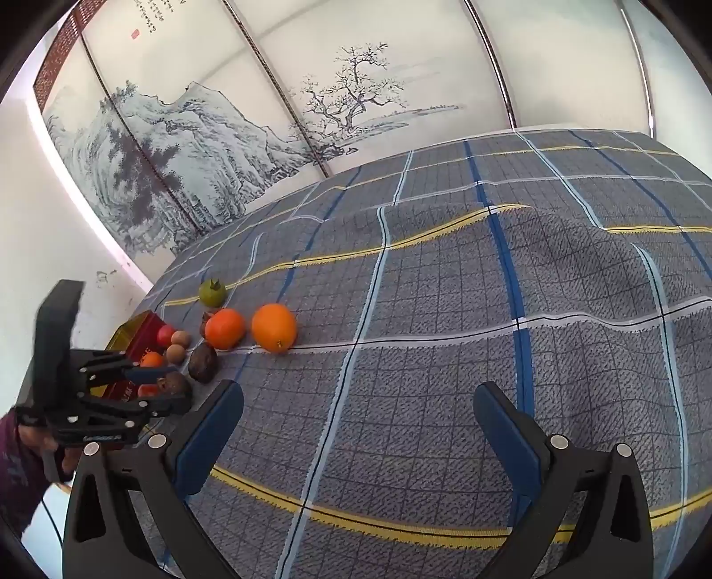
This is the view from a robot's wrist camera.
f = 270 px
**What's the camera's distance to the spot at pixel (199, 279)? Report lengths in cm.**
45.1

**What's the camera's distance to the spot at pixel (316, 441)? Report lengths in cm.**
14.4

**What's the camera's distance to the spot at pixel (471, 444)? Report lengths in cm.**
10.8

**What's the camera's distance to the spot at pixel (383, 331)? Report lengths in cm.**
18.4

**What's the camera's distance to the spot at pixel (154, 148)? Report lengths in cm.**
58.9

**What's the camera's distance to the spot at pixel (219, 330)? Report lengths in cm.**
22.2

